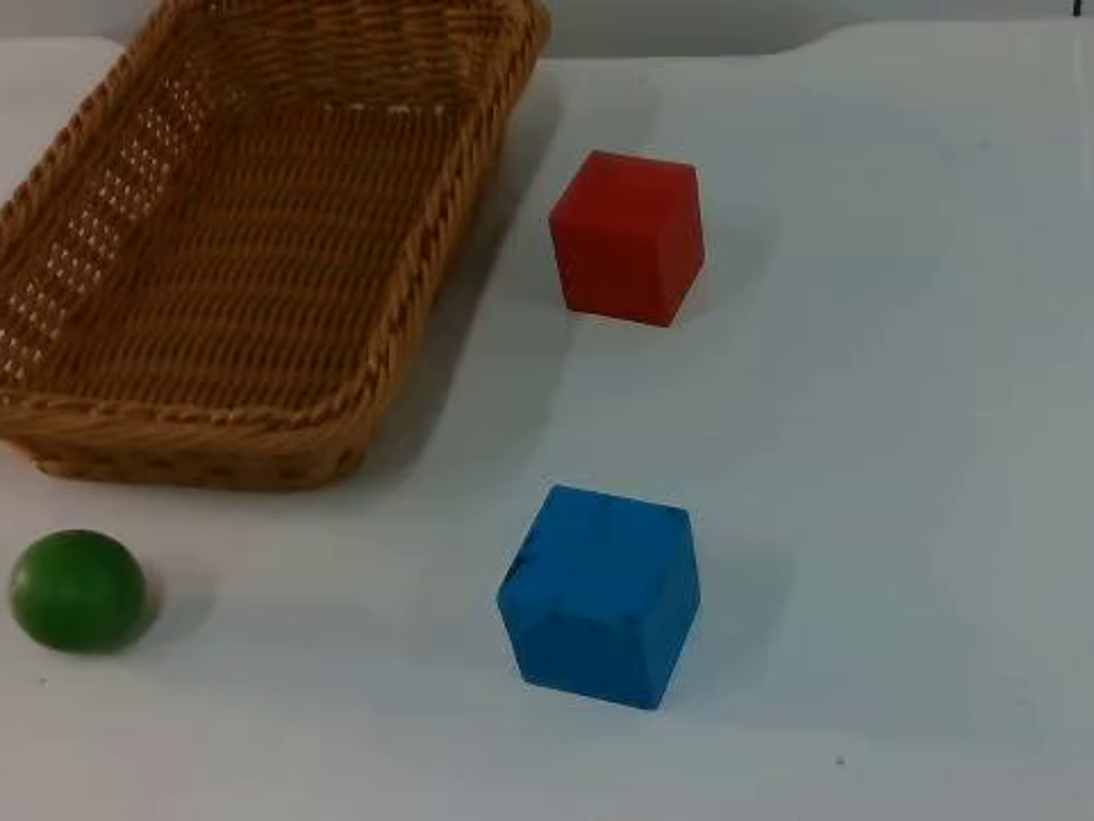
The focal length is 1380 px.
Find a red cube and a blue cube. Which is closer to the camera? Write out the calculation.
Red cube: at (626, 214), depth ≈ 55.5 cm
Blue cube: at (601, 587), depth ≈ 43.0 cm
Comparison: 43.0 < 55.5
Closer to the camera: blue cube
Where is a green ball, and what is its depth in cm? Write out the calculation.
Location: (76, 590)
Opposite edges: (78, 531), (78, 651)
Size in the image = 651 - 531 = 120 px
Actual size ≈ 4.1 cm
Depth = focal length · actual size / size in the image = 1380 · 4.1 / 120 = 47.1 cm
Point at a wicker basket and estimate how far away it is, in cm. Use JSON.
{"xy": [224, 253], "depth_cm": 61.7}
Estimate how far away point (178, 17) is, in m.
0.655
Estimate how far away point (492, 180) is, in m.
0.660
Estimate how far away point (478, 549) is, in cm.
51.1
